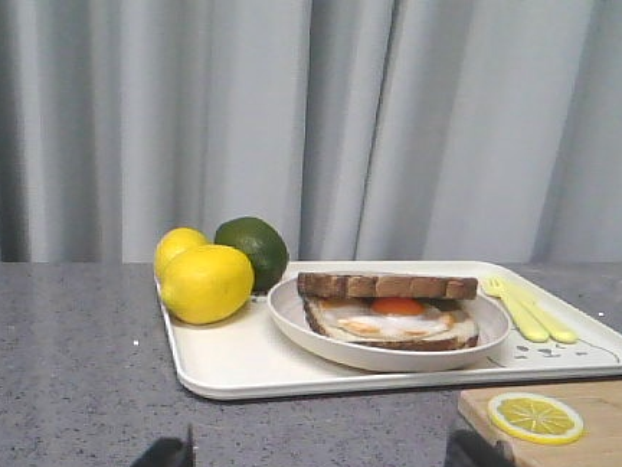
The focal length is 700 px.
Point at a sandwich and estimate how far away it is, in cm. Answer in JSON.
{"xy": [382, 310], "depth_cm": 55.6}
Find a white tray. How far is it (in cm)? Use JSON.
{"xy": [238, 356], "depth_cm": 53.2}
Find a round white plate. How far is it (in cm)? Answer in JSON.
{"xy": [379, 361], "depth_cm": 49.7}
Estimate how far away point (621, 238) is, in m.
0.903
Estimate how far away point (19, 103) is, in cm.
67.1
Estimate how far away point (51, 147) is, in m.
0.688
